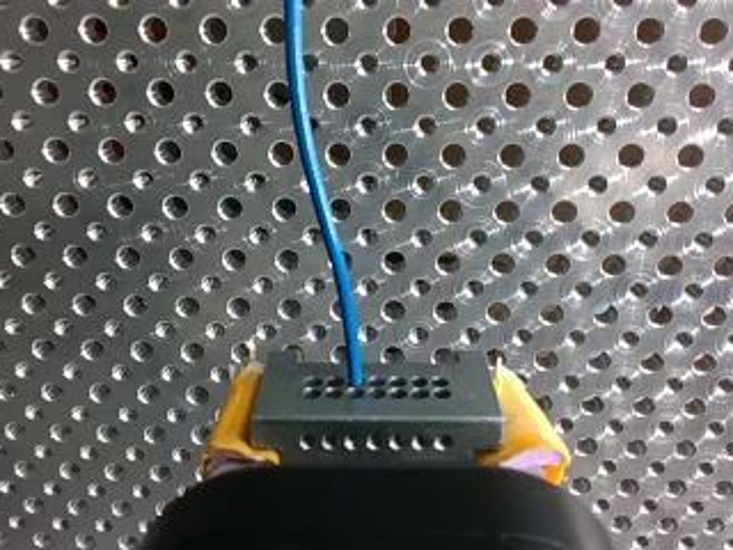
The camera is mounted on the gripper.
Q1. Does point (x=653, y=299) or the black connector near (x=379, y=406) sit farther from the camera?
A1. point (x=653, y=299)

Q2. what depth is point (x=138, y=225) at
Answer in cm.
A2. 25.6 centimetres, roughly.

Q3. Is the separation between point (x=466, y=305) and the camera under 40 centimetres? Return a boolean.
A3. true

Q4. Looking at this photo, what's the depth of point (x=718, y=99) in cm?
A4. Estimated at 23.1 centimetres.

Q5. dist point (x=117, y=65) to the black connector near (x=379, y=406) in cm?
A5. Straight line: 17.7 centimetres.

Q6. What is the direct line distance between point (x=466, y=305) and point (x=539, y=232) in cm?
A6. 3.9 centimetres or so.

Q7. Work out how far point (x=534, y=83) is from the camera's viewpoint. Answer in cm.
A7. That's 23.1 centimetres.

